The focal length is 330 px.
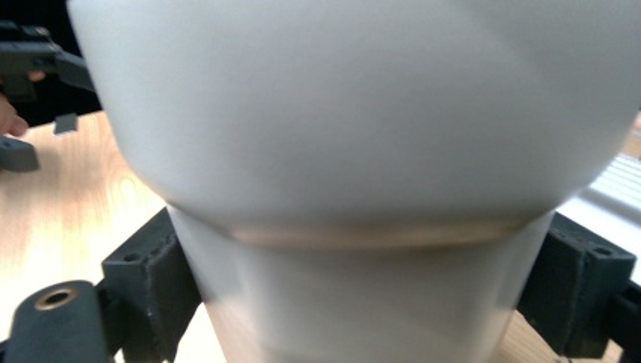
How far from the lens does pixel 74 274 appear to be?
20.1 centimetres

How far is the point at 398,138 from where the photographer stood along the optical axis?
4.0 cm

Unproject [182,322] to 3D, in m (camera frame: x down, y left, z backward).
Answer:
(0.032, 0.031, -0.073)

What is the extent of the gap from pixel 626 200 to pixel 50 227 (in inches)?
15.46

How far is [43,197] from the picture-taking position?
0.263 meters

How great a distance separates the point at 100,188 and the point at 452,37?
30.5 cm

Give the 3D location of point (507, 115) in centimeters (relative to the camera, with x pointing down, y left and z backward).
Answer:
(-0.8, -2.3, -4.0)

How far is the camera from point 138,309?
6.4 cm

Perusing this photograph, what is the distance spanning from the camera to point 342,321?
2.36 inches

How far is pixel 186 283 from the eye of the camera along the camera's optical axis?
0.075m

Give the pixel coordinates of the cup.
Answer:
[363,188]

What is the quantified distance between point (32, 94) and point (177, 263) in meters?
0.295

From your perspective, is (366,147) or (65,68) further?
(65,68)

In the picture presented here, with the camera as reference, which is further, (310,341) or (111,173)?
(111,173)

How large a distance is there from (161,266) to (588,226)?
0.756 ft

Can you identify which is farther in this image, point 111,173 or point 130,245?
point 111,173

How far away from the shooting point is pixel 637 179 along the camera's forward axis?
0.226 m

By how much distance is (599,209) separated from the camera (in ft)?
0.672
